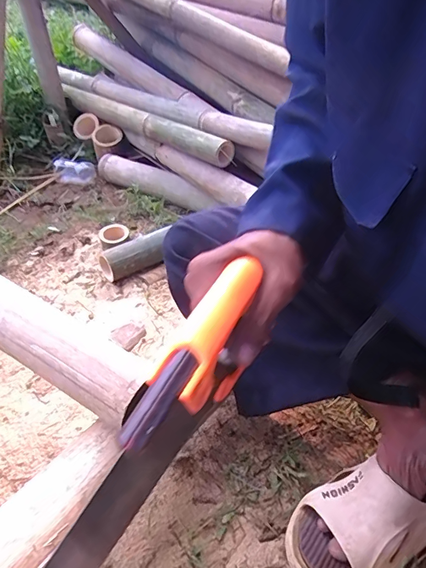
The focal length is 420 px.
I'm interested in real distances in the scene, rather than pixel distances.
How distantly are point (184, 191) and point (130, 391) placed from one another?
0.674 meters

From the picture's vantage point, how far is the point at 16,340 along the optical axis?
0.426m

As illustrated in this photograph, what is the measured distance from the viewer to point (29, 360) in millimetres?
422

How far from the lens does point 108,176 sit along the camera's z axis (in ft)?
3.481

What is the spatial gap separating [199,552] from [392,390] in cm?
28.3

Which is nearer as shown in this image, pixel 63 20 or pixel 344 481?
pixel 344 481

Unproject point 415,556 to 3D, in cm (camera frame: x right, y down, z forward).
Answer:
(22.4, 30.1, 46.1)

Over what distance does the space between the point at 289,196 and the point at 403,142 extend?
97 mm

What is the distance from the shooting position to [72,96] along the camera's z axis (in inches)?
43.86

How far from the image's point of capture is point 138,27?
115.0cm

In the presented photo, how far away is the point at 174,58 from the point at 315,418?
0.979 metres

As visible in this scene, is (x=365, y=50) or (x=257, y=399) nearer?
(x=365, y=50)

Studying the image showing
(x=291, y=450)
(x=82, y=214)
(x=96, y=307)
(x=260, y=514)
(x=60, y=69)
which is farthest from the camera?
(x=60, y=69)

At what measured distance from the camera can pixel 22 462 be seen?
543 mm

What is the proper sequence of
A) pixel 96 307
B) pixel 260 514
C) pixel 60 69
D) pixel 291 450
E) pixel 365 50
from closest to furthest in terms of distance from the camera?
pixel 365 50
pixel 260 514
pixel 291 450
pixel 96 307
pixel 60 69

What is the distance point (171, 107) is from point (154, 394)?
2.865 ft

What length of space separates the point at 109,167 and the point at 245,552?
0.879 metres

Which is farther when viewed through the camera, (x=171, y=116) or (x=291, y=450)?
(x=171, y=116)

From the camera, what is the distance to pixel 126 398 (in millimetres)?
382

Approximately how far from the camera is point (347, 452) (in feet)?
1.874

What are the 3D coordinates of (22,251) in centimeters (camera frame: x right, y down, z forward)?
(-40.8, -6.9, 89.1)

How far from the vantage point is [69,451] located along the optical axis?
404 millimetres

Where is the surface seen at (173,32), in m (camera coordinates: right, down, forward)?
(-0.104, -0.655, 1.084)
